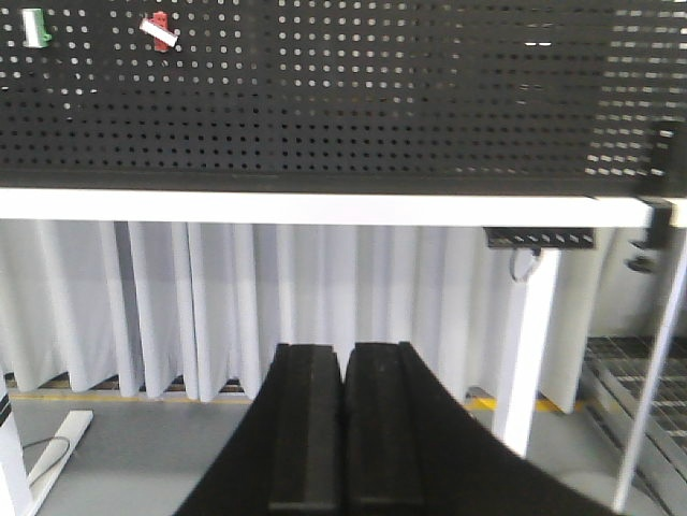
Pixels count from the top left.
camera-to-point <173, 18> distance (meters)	0.6
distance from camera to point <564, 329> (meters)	1.5
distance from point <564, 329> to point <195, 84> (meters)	1.2
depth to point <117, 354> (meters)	1.5
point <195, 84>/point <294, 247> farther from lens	point <294, 247>
